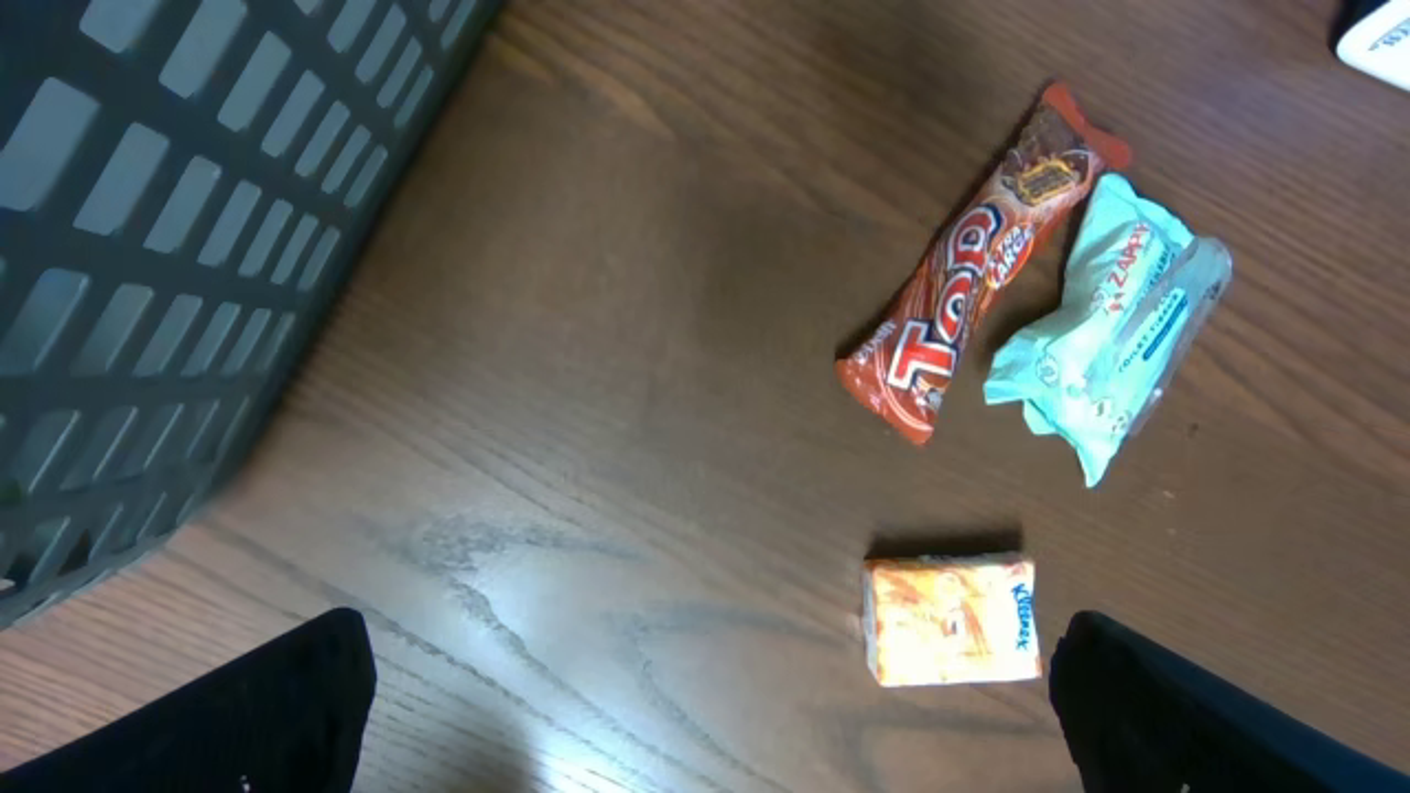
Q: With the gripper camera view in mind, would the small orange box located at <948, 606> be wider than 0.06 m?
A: yes
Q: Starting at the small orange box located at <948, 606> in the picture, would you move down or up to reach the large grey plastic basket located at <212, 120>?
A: up
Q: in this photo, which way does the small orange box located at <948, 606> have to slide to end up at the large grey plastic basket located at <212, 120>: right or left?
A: left
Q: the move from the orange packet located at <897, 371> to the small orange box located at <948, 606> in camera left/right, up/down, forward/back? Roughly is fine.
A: right by 0.02 m, down by 0.10 m, back by 0.01 m
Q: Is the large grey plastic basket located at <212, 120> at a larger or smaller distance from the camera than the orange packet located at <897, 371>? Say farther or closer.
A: closer
